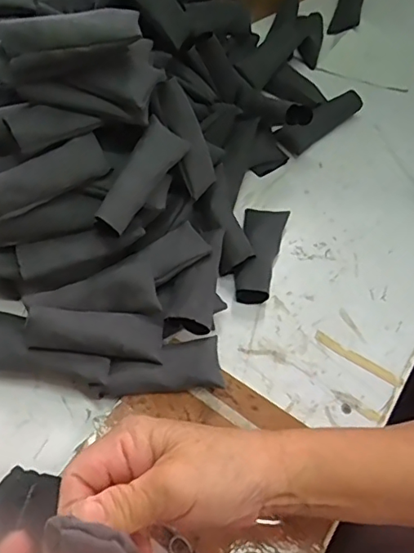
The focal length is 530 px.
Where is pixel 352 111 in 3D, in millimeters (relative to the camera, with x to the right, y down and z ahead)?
(166, -188, 597)

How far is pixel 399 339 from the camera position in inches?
18.48

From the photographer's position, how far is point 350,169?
0.568 meters

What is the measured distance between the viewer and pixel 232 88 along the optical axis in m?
0.565

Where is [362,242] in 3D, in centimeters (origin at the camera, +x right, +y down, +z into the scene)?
(15.3, -3.4, 52.5)

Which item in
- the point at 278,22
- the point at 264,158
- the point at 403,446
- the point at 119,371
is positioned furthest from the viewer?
the point at 278,22

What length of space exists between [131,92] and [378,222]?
28.4 centimetres

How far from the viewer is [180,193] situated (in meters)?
0.483

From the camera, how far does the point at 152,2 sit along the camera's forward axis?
0.480 metres

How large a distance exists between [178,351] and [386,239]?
248mm

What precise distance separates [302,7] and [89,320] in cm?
55.1

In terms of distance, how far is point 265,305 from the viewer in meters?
0.485

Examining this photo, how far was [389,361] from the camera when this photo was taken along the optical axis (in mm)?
459

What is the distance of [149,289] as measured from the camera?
0.425 m

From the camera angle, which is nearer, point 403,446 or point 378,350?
point 403,446

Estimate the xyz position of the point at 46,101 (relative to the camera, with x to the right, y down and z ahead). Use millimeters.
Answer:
(-131, -142, 422)

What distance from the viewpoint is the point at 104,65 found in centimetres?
40.0

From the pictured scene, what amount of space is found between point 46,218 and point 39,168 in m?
0.041

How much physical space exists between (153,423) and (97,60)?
276mm

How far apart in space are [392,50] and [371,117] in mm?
139

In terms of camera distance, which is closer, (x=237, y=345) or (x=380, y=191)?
(x=237, y=345)

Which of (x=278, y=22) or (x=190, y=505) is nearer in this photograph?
(x=190, y=505)

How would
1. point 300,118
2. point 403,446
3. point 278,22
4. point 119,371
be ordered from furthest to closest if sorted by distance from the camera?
1. point 278,22
2. point 300,118
3. point 119,371
4. point 403,446
